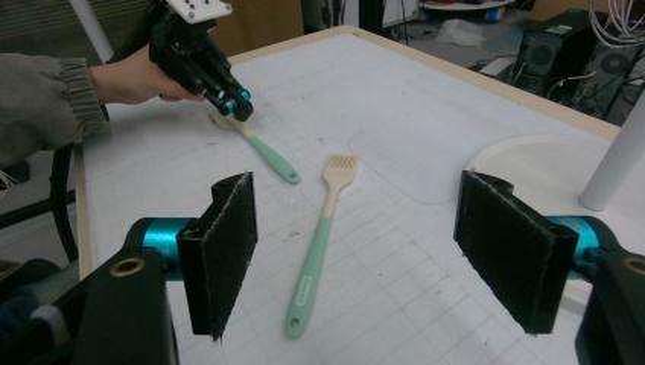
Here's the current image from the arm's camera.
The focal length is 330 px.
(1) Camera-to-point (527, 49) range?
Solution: Approx. 142.9 cm.
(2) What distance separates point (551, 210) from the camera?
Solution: Approx. 27.6 cm.
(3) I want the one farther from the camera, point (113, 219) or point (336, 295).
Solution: Point (113, 219).
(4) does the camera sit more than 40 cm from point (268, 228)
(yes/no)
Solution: No.
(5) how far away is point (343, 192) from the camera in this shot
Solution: Approx. 32.9 cm.
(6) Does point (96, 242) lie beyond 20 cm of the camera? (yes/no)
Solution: Yes.
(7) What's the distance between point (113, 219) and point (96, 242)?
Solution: Approx. 2.8 cm.
